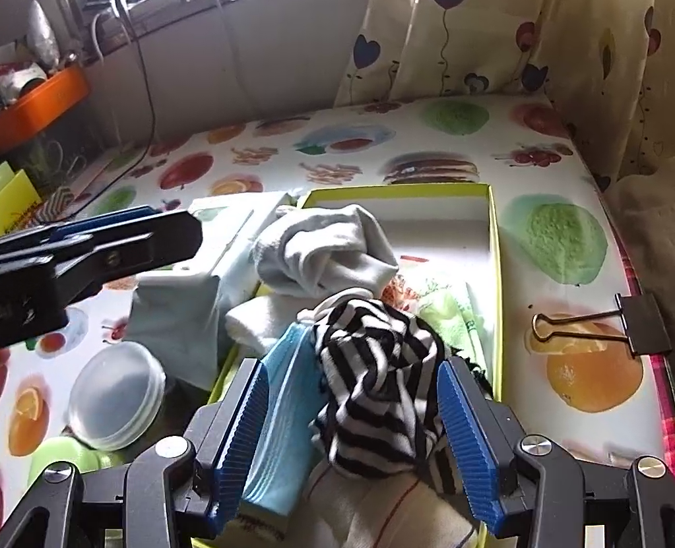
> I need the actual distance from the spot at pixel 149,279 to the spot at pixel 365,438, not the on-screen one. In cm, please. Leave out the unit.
18.7
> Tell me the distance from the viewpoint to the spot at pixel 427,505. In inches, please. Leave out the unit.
5.6
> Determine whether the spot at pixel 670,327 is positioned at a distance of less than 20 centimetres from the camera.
no
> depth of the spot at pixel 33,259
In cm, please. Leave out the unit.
8.4
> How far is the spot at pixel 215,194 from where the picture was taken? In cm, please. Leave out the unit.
45.7
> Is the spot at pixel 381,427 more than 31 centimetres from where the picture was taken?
no
